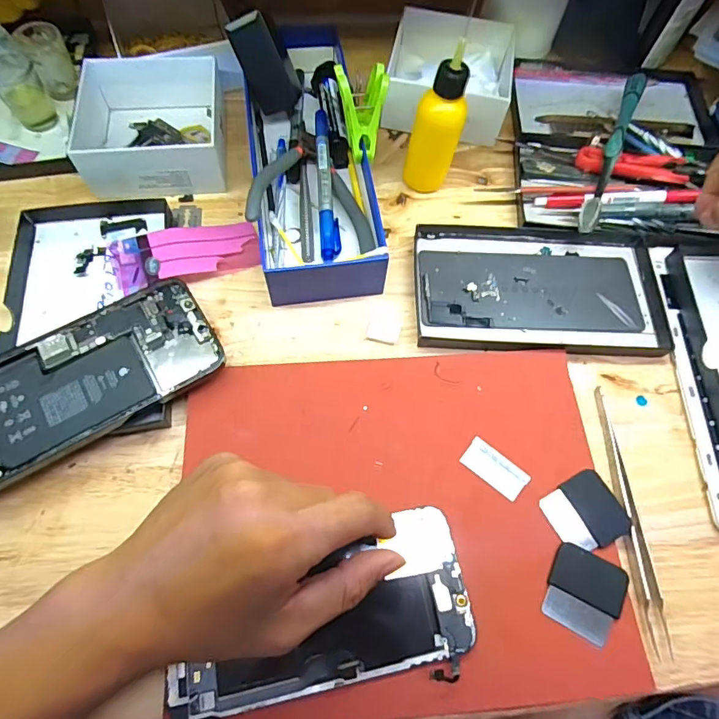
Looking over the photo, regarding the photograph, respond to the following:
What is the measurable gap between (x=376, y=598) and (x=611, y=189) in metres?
0.346

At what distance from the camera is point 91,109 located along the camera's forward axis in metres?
0.357

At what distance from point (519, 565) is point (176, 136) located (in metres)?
0.400

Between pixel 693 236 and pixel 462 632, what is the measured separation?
1.112 ft

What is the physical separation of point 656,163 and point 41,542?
0.501 meters

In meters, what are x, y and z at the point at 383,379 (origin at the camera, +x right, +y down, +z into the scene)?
(0.015, 0.013, 0.308)

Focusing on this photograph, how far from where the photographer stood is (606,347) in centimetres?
33.1

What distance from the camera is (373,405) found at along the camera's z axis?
300 millimetres

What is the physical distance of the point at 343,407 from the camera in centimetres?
29.8

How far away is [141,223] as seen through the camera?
0.354 metres

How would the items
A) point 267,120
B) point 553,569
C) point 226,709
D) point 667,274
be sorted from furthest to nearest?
1. point 267,120
2. point 667,274
3. point 553,569
4. point 226,709

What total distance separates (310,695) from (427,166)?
0.348 m

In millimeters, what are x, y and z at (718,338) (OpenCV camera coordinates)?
(249, -14, 326)

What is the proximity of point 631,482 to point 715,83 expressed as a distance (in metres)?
0.383

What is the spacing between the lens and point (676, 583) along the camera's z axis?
268 mm

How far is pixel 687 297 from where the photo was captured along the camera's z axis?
1.095ft

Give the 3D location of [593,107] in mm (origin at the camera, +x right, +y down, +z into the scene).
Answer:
(199, -214, 400)

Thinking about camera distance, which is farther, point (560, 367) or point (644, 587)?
point (560, 367)

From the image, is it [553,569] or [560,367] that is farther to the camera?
[560,367]

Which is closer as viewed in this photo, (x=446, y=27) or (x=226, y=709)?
(x=226, y=709)

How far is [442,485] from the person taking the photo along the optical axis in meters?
0.280

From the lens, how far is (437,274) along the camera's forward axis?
34.6 cm

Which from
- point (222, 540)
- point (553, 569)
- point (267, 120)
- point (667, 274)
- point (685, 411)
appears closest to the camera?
point (222, 540)
